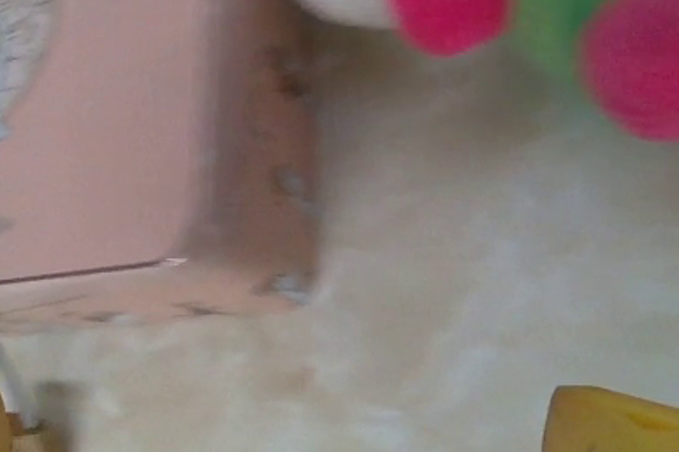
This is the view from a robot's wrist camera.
How far to the left or right of where the gripper is pointing is the padlock seen at x=36, y=449? Reply in plain English.
=> Measured sideways from the fingers, the position of the padlock seen at x=36, y=449 is 92 mm left.
What is the distance between the camera and the padlock seen at x=36, y=449? Reply in plain English.
=> The range from the camera to the padlock seen at x=36, y=449 is 268 mm.
